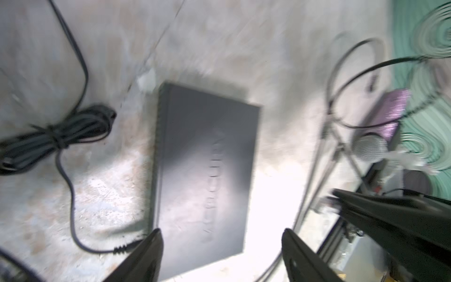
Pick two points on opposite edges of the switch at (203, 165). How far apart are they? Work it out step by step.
Real size: about 15.5 cm
Endpoints: (194, 269), (210, 93)
Size in the image = sqrt((210 - 194)^2 + (269 - 93)^2) = 177 px
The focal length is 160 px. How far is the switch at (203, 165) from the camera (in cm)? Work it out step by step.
Distance from the camera = focal length * real size / size in the image = 160 * 15.5 / 177 = 14.0 cm
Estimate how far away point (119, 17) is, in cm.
12.2
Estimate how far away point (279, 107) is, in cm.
22.2
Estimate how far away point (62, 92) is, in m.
0.110
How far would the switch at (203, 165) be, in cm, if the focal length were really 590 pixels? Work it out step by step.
Distance from the camera = focal length * real size / size in the image = 590 * 15.5 / 177 = 51.7 cm
